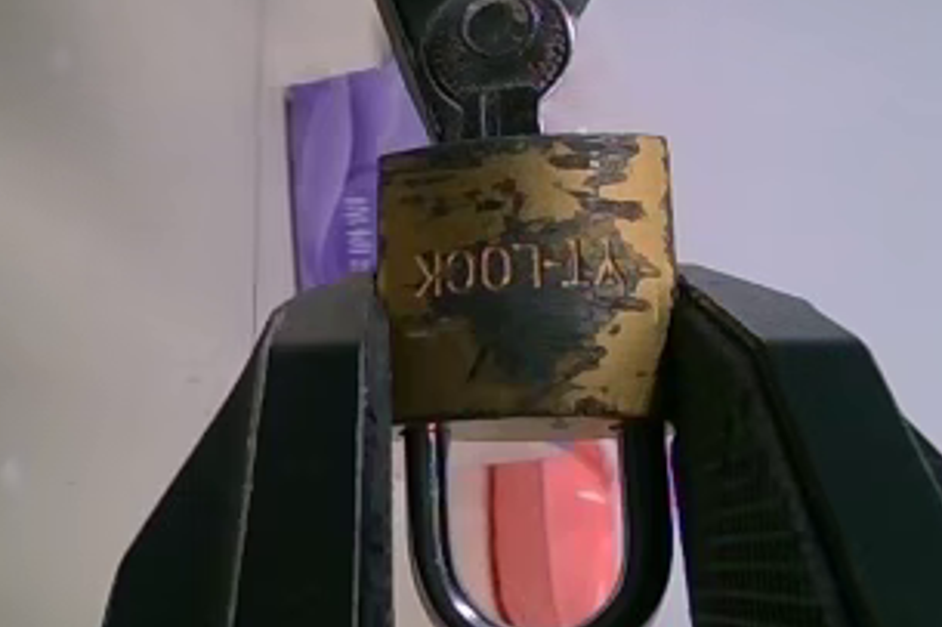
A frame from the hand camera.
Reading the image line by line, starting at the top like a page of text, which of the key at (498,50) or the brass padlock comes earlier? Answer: the key
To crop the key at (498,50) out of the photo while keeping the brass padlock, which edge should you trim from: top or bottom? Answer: top
